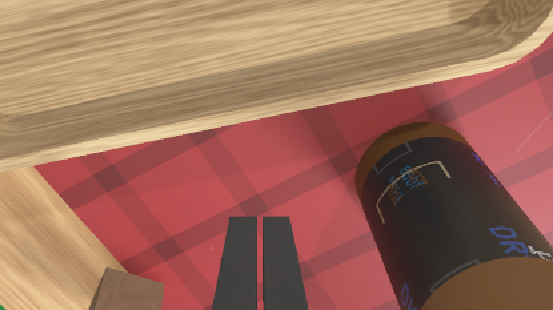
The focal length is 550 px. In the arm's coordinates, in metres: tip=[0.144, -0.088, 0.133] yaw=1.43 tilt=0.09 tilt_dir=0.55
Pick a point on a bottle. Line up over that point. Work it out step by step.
Bottle: at (483, 281)
Spot straight below the gripper: (239, 18)
Gap right in the picture: about 0.076 m
Gap up in the picture: about -0.059 m
Picture right, in the arm's axes = (cos(yaw), sin(yaw)) = (cos(1.43), sin(1.43)) = (0.140, 0.990)
Picture up, in the arm's axes = (-sin(yaw), cos(yaw)) = (-0.990, 0.140)
Move = gap right * picture right + gap up * picture up = 0.076 * (0.140, 0.990) + (-0.059) * (-0.990, 0.140) = (0.069, 0.067) m
New position = tip + move = (0.144, -0.088) + (0.069, 0.067) = (0.213, -0.021) m
Length of the move = sqrt(0.069^2 + 0.067^2) = 0.096 m
Lined up already (within 0.02 m)? 0.096 >= 0.02, so no
